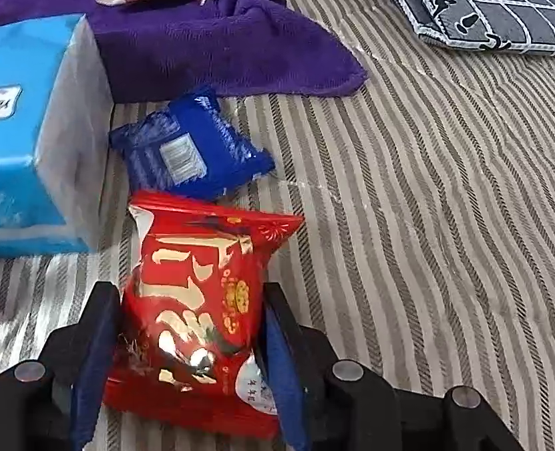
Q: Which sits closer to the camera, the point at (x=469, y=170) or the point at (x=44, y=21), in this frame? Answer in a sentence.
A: For the point at (x=469, y=170) versus the point at (x=44, y=21), closer to the camera is the point at (x=44, y=21).
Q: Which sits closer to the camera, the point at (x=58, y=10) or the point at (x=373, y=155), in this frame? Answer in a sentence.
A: For the point at (x=58, y=10) versus the point at (x=373, y=155), closer to the camera is the point at (x=373, y=155).
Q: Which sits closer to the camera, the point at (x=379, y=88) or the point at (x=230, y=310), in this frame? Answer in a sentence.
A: For the point at (x=379, y=88) versus the point at (x=230, y=310), closer to the camera is the point at (x=230, y=310).
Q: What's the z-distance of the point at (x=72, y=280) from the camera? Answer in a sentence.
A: The camera sees the point at (x=72, y=280) at a depth of 13.0 cm.
